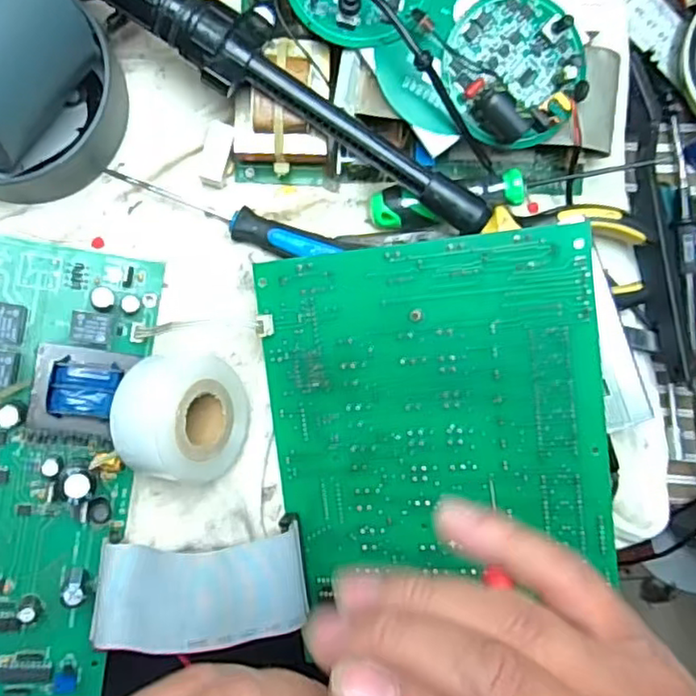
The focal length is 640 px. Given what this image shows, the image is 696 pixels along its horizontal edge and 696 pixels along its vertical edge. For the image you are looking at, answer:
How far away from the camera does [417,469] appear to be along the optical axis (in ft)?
1.059

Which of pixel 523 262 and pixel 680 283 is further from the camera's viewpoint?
pixel 680 283

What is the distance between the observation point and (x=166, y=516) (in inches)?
13.14

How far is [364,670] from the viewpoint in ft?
0.510

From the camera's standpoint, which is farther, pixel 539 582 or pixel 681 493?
pixel 681 493

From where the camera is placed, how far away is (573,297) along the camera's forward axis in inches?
11.58

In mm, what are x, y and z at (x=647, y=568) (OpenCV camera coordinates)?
(473, 350, 1052)

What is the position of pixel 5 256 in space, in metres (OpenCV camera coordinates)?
(-0.172, -0.046, 0.312)

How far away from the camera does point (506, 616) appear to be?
0.604ft

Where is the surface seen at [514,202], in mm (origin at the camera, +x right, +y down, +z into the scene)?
(85, -75, 334)

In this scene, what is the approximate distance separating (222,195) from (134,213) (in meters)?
0.049

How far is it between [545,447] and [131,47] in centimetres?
30.2

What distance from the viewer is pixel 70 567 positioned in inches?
12.67

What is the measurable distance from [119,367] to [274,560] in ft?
0.394

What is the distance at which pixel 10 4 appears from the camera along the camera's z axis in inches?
10.22

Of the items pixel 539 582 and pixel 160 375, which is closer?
pixel 539 582

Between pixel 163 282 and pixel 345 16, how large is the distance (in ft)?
0.528

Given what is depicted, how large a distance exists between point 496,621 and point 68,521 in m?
0.232

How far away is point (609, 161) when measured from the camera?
35.3cm

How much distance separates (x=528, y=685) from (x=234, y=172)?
0.282m

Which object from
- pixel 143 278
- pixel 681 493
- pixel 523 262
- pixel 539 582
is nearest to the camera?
pixel 539 582

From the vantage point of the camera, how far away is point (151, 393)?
298 millimetres

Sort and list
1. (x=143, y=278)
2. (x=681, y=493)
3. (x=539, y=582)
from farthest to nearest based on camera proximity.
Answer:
(x=681, y=493), (x=143, y=278), (x=539, y=582)
